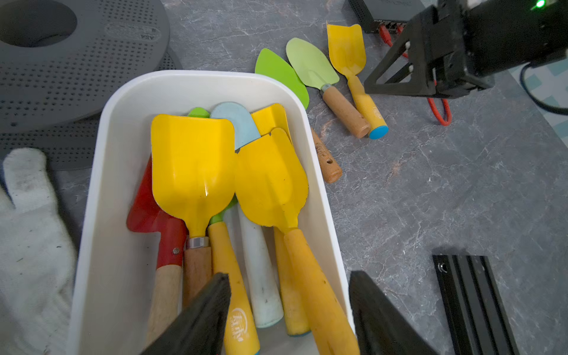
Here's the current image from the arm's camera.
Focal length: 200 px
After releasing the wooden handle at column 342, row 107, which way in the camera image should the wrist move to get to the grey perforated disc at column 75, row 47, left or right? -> left
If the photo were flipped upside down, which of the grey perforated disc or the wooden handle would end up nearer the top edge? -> the wooden handle
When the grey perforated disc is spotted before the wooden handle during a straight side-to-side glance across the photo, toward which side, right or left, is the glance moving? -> right
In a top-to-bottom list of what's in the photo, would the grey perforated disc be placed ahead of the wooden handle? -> yes
